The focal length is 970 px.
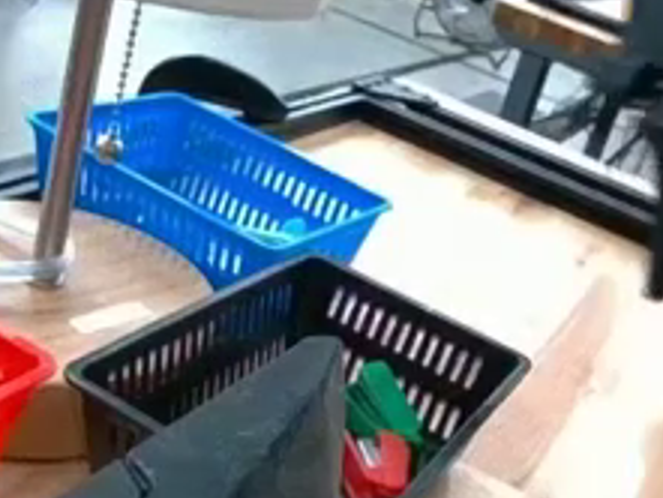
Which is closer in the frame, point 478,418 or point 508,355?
point 478,418

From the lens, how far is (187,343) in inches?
14.96

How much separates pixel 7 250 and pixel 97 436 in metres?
0.127

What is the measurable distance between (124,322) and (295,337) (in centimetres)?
8.3

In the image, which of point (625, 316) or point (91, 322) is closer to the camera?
point (91, 322)

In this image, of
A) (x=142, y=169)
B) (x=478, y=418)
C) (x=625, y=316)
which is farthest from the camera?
(x=625, y=316)

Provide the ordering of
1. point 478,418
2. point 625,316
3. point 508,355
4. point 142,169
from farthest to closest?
point 625,316 → point 142,169 → point 508,355 → point 478,418

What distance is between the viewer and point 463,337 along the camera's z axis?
0.419m

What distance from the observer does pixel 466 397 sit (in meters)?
0.415

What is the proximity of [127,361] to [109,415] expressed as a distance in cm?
3.9

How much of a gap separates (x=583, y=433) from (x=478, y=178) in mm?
375

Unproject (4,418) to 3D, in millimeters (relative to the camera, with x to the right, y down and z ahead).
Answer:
(-94, 50, 300)

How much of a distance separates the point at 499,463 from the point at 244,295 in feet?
0.459

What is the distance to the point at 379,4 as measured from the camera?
440.4 centimetres

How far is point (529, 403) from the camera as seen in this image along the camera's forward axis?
495mm

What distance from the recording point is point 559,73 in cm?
200.7

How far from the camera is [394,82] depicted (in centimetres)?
92.9

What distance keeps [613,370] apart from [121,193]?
29.2 cm

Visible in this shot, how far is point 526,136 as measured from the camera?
912mm

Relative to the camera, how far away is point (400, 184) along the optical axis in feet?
2.464

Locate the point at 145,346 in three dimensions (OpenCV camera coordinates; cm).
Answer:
(-6.4, 3.5, 35.8)

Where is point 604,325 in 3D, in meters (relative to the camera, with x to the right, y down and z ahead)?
(0.176, 0.049, 0.608)

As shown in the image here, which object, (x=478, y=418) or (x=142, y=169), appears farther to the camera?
(x=142, y=169)
